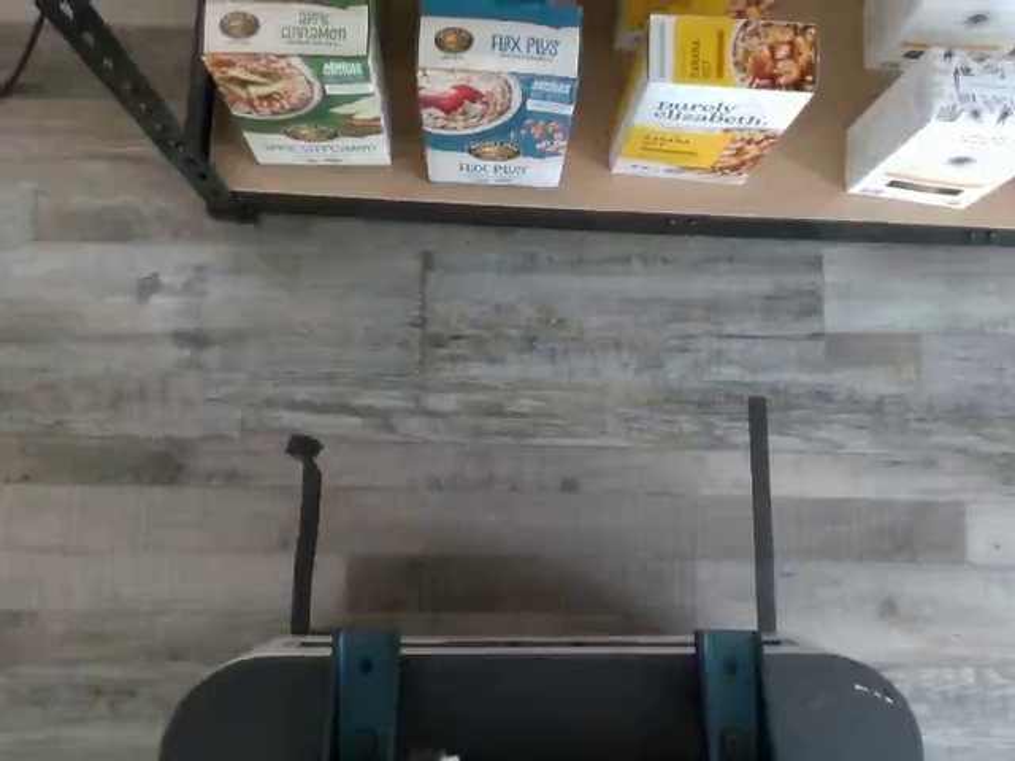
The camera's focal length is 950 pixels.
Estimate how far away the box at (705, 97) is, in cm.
76.9
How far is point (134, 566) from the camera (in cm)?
94.9
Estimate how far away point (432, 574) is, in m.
0.956
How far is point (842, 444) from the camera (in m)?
0.987
